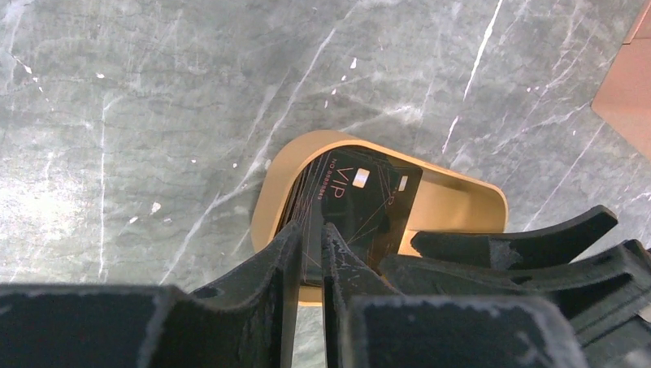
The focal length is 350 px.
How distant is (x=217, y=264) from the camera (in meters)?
0.222

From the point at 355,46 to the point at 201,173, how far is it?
120 millimetres

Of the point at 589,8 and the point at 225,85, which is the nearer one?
the point at 225,85

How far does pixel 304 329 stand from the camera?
0.272m

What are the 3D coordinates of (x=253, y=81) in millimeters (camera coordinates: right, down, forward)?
(-40, -57, 196)

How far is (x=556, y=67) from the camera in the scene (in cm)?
30.3

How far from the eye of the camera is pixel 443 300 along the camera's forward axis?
3.3cm

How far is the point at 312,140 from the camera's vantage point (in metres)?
0.197

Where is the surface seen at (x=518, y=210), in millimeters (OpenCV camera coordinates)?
(192, 27, 346)

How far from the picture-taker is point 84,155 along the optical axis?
0.564 ft

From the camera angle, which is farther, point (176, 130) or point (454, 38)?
point (454, 38)

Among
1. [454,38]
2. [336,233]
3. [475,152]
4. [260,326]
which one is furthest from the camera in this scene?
[475,152]

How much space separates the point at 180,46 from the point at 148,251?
114mm

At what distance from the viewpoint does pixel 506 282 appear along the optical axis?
16.5 centimetres

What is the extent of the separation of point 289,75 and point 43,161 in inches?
5.15

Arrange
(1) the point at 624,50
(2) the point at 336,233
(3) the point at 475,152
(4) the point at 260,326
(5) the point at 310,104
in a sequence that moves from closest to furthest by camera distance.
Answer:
(4) the point at 260,326
(2) the point at 336,233
(5) the point at 310,104
(3) the point at 475,152
(1) the point at 624,50

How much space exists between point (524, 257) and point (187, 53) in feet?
0.757

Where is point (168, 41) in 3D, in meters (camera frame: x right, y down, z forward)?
(-0.077, -0.070, 0.172)

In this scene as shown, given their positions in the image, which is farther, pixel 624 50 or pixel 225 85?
pixel 624 50

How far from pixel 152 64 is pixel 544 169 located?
34.9 centimetres

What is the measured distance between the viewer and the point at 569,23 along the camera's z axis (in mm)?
293

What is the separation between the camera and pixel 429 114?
0.847ft

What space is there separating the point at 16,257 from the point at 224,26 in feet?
0.512
